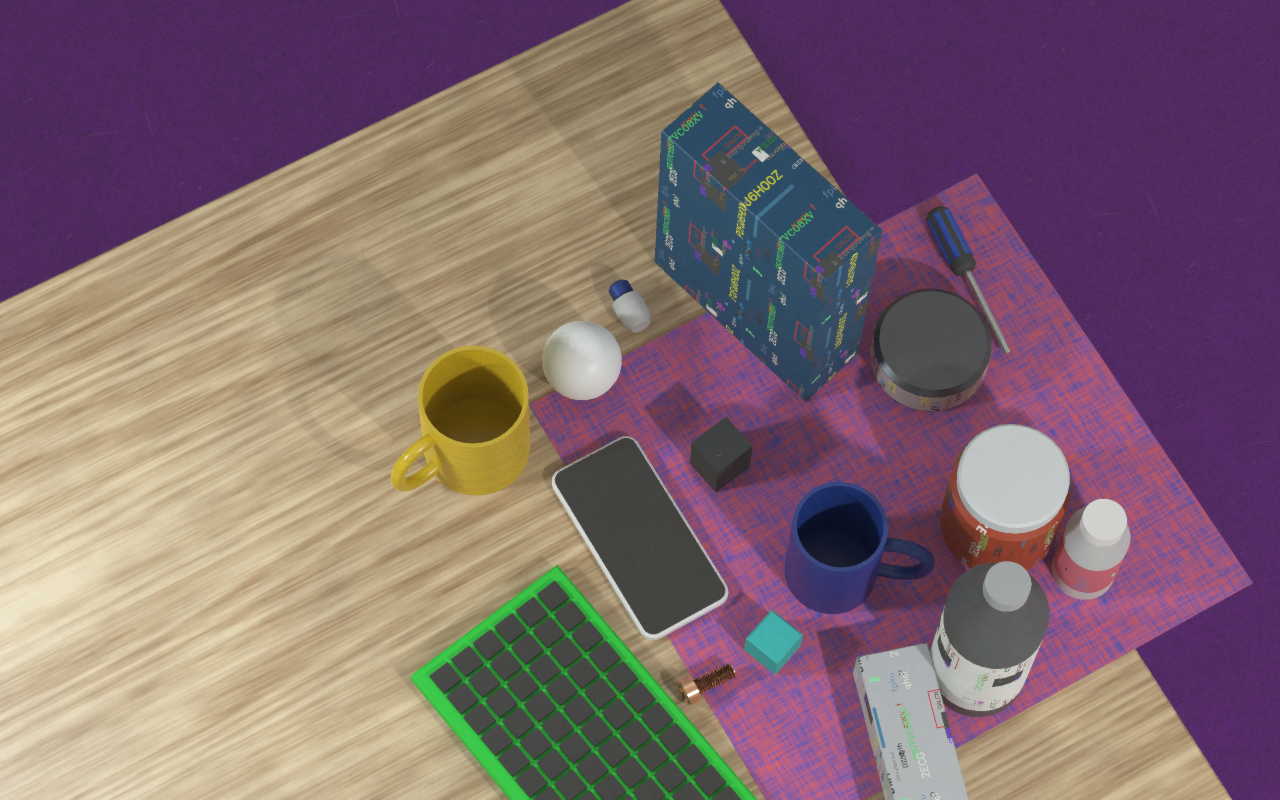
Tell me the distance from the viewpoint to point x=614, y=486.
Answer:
2.31 m.
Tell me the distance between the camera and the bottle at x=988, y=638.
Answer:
2.13 m.
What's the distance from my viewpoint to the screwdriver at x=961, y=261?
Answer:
2.37 m.
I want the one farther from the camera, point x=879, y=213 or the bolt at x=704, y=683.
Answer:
Point x=879, y=213.
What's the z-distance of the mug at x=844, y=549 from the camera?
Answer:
2.30 m.
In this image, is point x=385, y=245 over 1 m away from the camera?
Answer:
Yes.
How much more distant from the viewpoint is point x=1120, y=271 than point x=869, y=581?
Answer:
1.04 m.
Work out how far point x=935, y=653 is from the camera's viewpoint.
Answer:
2.22 m.
